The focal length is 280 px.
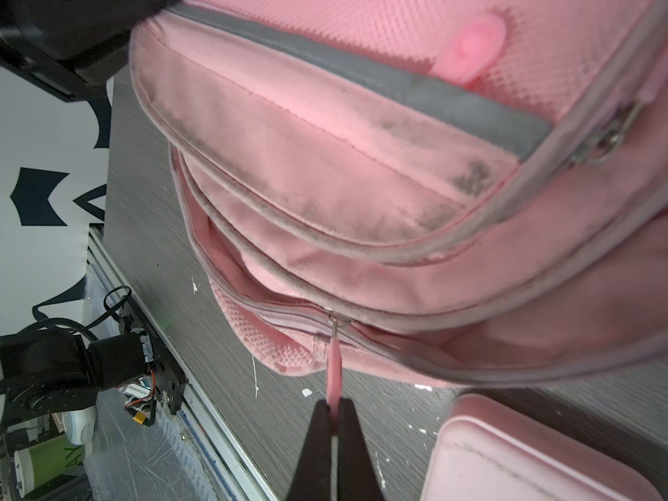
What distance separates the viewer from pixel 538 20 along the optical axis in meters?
0.062

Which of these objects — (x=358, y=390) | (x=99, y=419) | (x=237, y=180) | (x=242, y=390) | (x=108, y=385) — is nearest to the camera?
(x=237, y=180)

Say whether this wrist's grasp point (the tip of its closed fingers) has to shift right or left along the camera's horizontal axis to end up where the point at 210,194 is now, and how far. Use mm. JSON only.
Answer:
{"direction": "left", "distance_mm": 56}

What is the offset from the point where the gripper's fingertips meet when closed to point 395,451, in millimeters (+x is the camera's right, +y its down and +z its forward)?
(43, 78, 98)

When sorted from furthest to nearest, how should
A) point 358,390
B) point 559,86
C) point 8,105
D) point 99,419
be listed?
point 99,419 → point 8,105 → point 358,390 → point 559,86

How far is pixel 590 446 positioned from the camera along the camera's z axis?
0.131 m

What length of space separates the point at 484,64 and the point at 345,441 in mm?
94

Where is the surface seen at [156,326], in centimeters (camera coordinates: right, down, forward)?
(-25.9, 10.4, 41.3)

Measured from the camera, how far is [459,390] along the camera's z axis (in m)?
0.165

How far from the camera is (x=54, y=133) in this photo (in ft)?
1.570

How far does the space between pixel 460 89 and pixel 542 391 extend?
0.479 ft

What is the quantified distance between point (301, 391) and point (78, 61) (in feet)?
0.817

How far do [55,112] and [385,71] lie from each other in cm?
63.4

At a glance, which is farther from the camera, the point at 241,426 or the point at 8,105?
the point at 8,105

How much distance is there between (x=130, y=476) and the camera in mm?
506

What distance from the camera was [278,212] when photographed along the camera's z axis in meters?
0.108

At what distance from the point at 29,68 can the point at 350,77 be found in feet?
0.528

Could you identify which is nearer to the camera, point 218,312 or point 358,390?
point 358,390

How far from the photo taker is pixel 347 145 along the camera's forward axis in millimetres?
95

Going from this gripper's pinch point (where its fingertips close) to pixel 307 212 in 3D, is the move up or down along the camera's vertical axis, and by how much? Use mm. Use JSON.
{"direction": "up", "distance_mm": 64}

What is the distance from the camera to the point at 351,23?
0.089m

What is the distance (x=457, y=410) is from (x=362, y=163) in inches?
5.13

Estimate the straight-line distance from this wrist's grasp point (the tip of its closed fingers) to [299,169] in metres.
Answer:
0.080

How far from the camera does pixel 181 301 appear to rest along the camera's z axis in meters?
0.363

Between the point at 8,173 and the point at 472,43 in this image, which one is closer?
the point at 472,43

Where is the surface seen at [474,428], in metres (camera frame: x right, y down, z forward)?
(0.069, 0.081, 0.136)

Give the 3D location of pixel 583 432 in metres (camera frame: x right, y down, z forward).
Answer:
(0.119, 0.081, 0.132)
